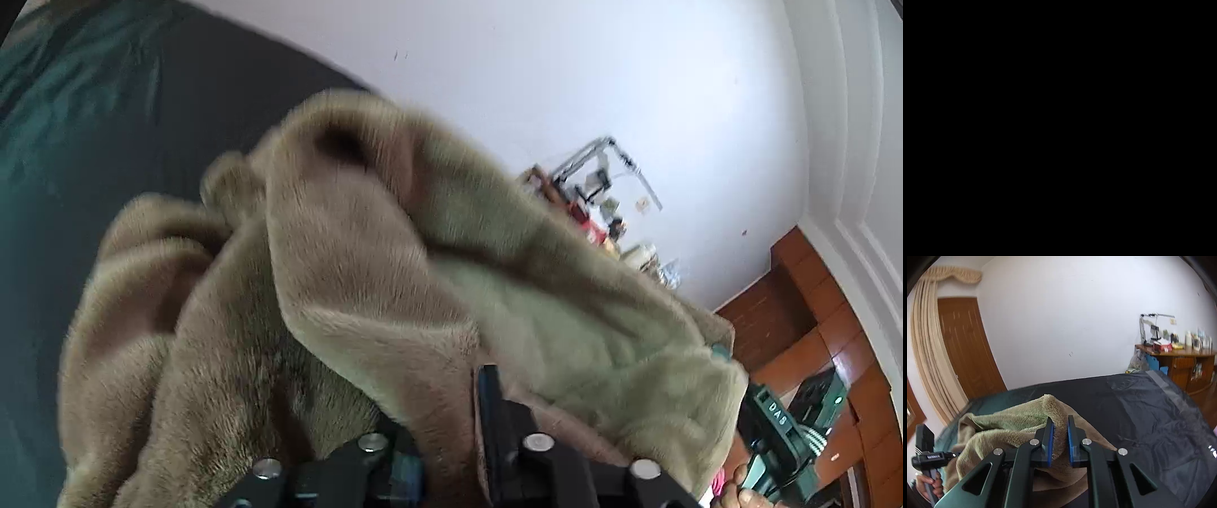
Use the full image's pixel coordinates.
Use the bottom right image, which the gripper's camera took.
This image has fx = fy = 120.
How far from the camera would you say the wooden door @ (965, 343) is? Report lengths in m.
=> 1.259 meters or so.
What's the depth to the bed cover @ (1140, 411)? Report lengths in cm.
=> Around 29.5 centimeters.
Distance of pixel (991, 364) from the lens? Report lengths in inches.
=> It's about 70.2 inches away.
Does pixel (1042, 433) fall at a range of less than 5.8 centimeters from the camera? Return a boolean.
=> False
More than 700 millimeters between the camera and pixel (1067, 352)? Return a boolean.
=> True
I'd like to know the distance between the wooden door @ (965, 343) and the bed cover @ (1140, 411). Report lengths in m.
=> I'd say 2.044 meters.
